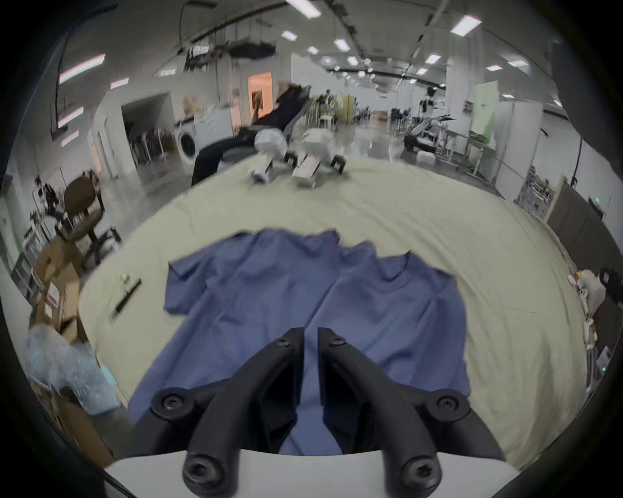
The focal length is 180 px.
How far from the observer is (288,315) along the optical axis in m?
0.230

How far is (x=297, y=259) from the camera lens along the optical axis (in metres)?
0.303

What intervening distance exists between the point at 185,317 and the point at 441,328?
37.2 centimetres

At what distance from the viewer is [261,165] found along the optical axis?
54.4 centimetres

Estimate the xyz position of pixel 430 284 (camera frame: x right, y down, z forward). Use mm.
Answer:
(194, 57, 258)

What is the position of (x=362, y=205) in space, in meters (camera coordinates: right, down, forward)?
(0.127, -0.111, 0.440)

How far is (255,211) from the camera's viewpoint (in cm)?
42.2

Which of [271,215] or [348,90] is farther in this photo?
[348,90]

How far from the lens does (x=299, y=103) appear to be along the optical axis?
3.819 ft

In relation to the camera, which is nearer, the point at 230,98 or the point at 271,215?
the point at 271,215

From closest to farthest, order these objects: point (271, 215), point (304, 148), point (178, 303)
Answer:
point (178, 303)
point (271, 215)
point (304, 148)

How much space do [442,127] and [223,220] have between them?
14.658ft

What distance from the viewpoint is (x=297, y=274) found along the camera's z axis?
280 millimetres

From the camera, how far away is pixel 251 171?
54.5cm

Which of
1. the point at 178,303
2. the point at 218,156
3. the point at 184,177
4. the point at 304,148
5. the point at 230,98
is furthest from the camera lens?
the point at 230,98

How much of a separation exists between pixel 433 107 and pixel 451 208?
144.54 inches

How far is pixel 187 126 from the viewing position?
1.470 meters

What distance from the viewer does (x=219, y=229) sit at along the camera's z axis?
37.2 centimetres

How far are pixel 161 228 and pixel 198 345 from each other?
38.0 centimetres

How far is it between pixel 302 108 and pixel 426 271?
1501mm

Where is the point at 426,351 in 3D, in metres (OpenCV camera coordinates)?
(0.147, 0.131, 0.182)

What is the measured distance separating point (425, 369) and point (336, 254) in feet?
0.734
